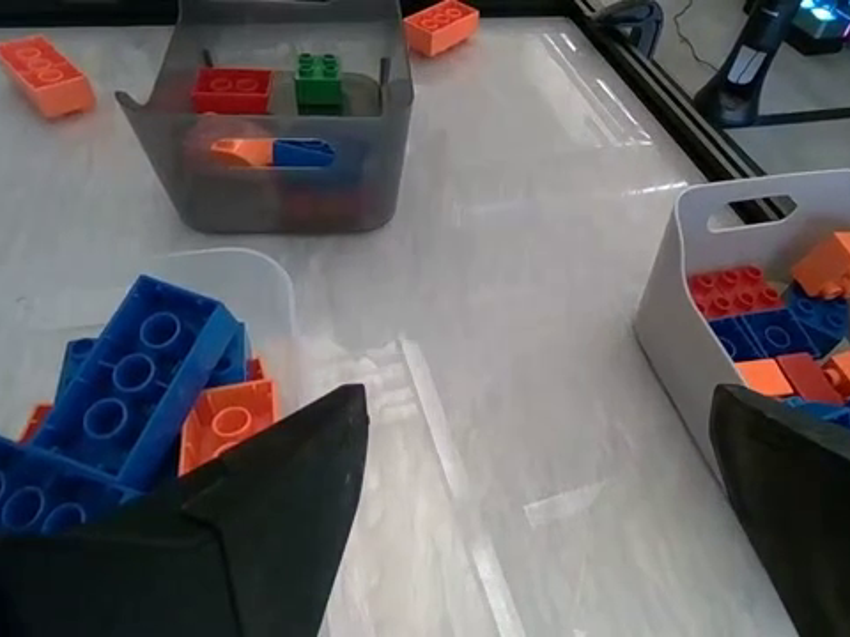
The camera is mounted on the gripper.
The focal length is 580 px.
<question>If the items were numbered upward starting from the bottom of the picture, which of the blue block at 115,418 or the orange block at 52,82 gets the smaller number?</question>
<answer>the blue block</answer>
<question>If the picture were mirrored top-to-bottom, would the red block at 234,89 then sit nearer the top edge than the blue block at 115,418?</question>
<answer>no</answer>
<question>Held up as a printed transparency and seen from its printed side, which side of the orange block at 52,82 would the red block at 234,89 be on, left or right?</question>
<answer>right</answer>
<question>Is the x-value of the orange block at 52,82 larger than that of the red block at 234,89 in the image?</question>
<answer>no</answer>
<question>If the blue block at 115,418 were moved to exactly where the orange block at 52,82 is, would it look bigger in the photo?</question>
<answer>no</answer>
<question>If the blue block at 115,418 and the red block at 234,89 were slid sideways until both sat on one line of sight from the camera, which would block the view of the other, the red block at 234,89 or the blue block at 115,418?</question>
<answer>the blue block</answer>
